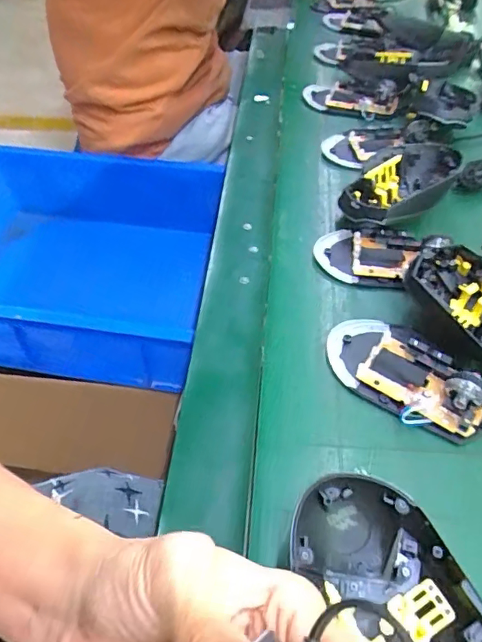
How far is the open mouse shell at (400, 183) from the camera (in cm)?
45.1
